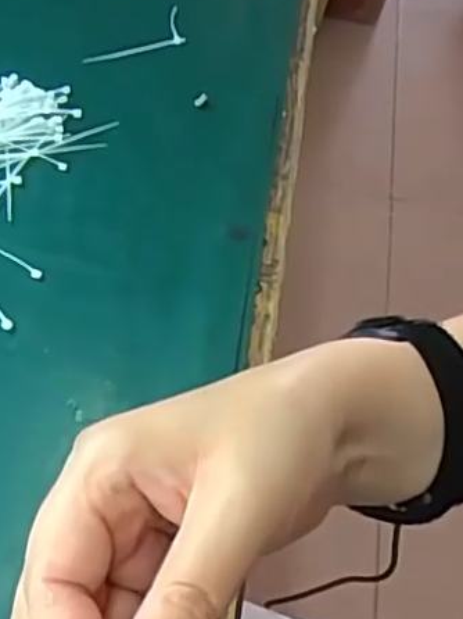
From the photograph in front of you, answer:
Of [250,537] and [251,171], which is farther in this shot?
[251,171]

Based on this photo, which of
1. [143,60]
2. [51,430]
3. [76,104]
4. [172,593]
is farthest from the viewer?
[143,60]

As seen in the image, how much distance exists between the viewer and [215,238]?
43.3 centimetres

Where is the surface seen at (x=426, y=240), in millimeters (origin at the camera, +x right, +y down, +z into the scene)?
(378, -136, 1604)

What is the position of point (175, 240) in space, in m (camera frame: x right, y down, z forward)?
(-0.030, -0.037, 0.424)

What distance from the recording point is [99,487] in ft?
0.731

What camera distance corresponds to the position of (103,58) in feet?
1.681

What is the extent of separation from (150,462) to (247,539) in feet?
0.111

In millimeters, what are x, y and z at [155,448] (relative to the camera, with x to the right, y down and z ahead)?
(-22, 40, 228)

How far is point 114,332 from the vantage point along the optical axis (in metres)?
0.386

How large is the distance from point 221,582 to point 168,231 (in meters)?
0.246

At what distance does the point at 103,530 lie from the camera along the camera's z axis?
0.726 ft

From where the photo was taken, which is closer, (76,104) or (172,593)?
(172,593)

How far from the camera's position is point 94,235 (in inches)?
16.42

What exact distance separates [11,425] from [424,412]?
0.581ft

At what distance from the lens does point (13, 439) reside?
1.136ft

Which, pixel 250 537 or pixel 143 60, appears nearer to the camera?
pixel 250 537

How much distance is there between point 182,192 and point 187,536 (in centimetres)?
26.4

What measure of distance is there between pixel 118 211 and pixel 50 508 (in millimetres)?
234

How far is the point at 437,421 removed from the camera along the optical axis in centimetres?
28.7

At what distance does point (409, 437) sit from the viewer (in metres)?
0.282

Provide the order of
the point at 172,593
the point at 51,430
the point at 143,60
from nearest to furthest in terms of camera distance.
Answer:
the point at 172,593 → the point at 51,430 → the point at 143,60

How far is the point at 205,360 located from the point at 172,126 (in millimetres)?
171
